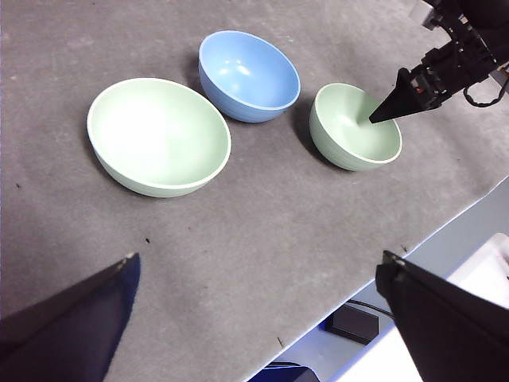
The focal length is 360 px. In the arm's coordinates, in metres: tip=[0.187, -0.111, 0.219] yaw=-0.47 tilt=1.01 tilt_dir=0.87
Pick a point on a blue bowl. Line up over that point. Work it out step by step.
Blue bowl: pixel (250, 79)
Where the gripper would land: (171, 366)
Error right in the picture ≈ 0.058 m
Error up in the picture ≈ 0.372 m
Picture right, in the arm's axes = (cos(yaw), sin(yaw)) = (cos(-0.47), sin(-0.47)) = (0.892, -0.453)
Picture up, in the arm's axes = (-sin(yaw), cos(yaw)) = (0.453, 0.892)
Move = error right · picture right + error up · picture up = 0.058 · (0.892, -0.453) + 0.372 · (0.453, 0.892) = (0.220, 0.306) m
New position = tip + move = (0.187, -0.111) + (0.220, 0.306) = (0.407, 0.195) m
Length of the move = √(0.220² + 0.306²) = 0.377 m
Lined up before moving (within 0.02 m)? 0.377 ≥ 0.02, so no
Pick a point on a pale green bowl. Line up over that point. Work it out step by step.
Pale green bowl: pixel (160, 138)
Where the gripper would land: (171, 366)
Error right in the picture ≈ -0.046 m
Error up in the picture ≈ 0.228 m
Picture right, in the arm's axes = (cos(yaw), sin(yaw)) = (cos(-0.47), sin(-0.47)) = (0.892, -0.453)
Picture up, in the arm's axes = (-sin(yaw), cos(yaw)) = (0.453, 0.892)
Move = error right · picture right + error up · picture up = -0.046 · (0.892, -0.453) + 0.228 · (0.453, 0.892) = (0.062, 0.224) m
New position = tip + move = (0.187, -0.111) + (0.062, 0.224) = (0.249, 0.113) m
Length of the move = √(0.062² + 0.224²) = 0.232 m
Lined up before moving (within 0.02 m)? 0.232 ≥ 0.02, so no
